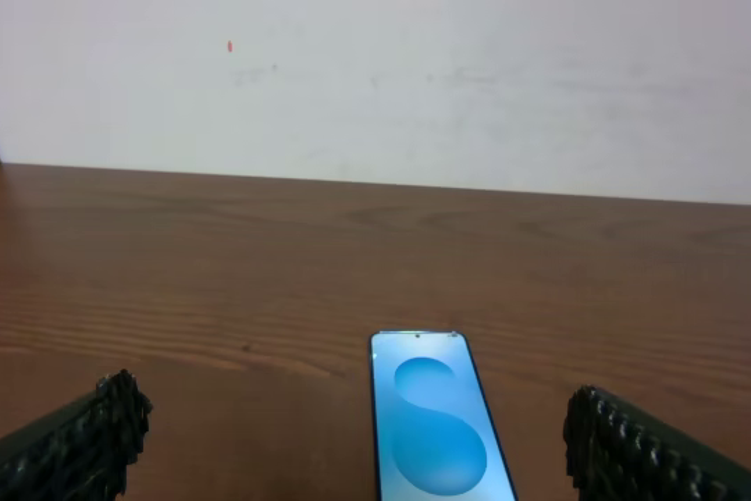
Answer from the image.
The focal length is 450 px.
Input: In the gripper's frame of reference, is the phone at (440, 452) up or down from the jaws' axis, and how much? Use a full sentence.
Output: In end-effector coordinates, the vertical delta from the gripper's pointing axis to the phone is 14.9 centimeters down.
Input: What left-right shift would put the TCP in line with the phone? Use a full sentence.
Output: The left/right displacement of the phone relative to the tool tip is 5.0 centimeters to the right.
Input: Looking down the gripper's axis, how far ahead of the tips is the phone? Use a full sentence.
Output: In the gripper's forward direction, the gap from the tips to the phone measures 11.3 centimeters.
